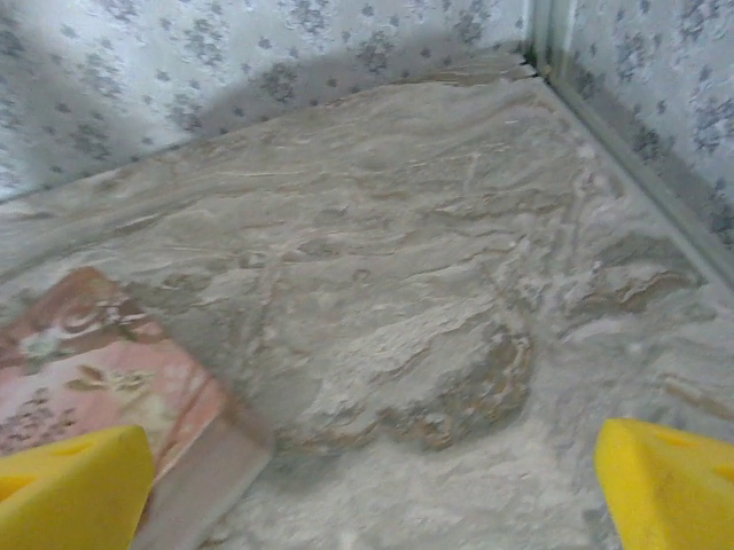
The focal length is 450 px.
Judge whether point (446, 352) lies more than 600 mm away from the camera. nope
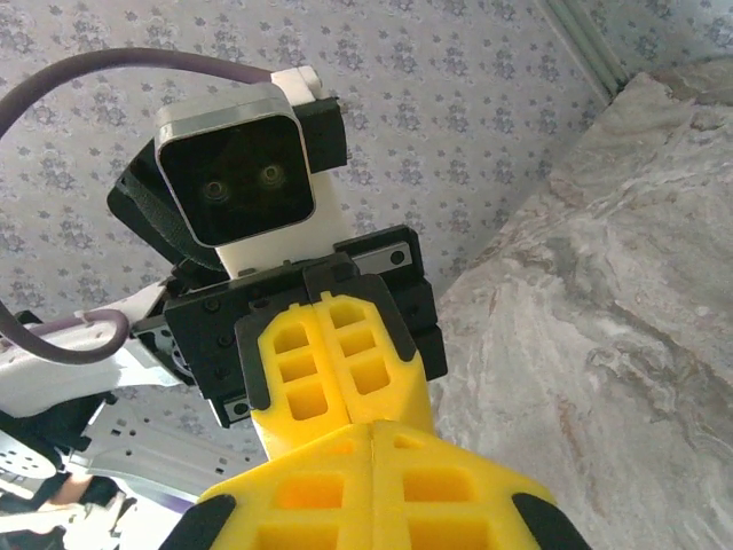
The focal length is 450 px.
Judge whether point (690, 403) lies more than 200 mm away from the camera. yep
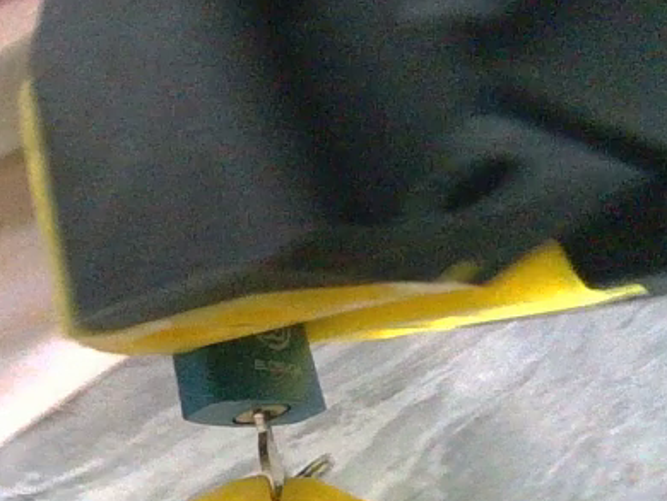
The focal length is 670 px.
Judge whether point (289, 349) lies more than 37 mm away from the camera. yep
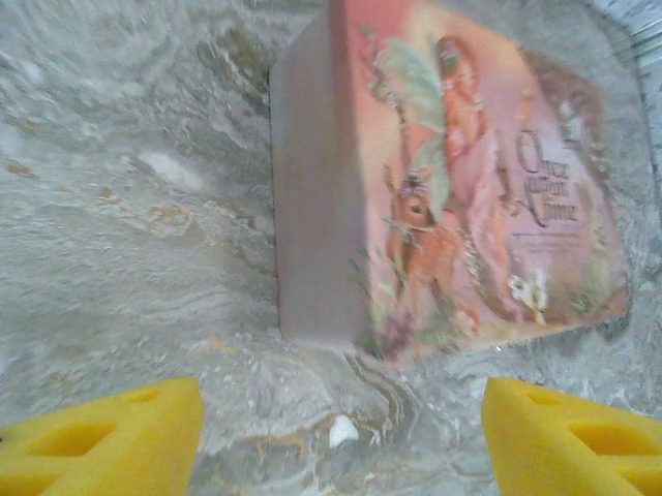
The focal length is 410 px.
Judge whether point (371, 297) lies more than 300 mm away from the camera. nope
